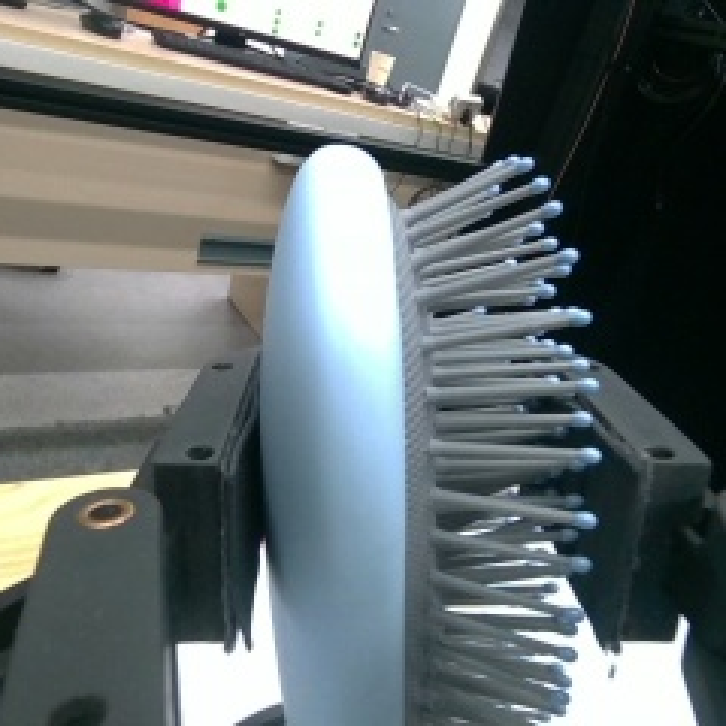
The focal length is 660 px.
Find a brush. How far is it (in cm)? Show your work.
Location: (425, 385)
Opposite edges: (264, 435), (576, 435)
Apparent size = 576 − 264 = 312 px
True size ≈ 4.2 cm
Depth = focal length × true size / apparent size = 660 × 4.2 / 312 = 8.9 cm
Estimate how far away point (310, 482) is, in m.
0.08
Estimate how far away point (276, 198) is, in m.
1.41
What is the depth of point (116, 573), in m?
0.06
